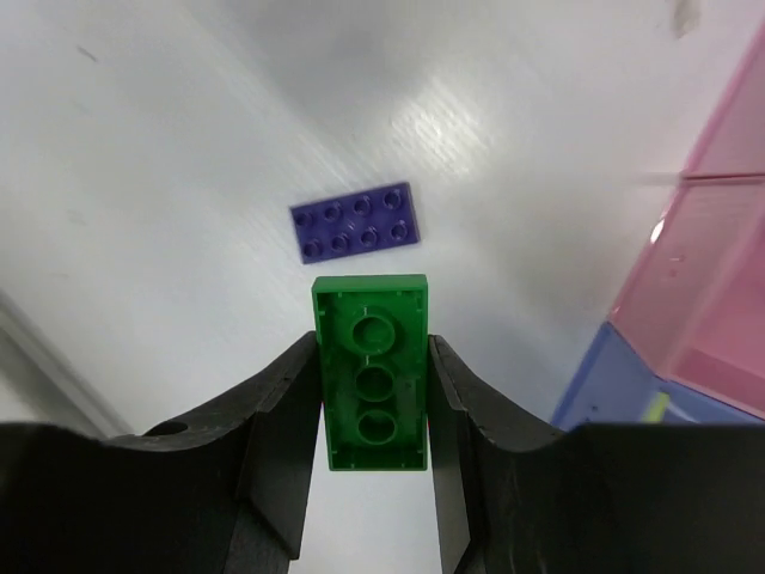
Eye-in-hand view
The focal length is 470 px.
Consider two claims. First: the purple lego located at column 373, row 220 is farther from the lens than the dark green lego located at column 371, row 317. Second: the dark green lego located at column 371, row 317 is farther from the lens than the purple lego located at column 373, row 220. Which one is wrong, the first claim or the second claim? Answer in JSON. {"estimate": "the second claim"}
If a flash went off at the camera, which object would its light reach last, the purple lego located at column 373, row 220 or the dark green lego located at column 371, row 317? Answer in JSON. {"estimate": "the purple lego"}
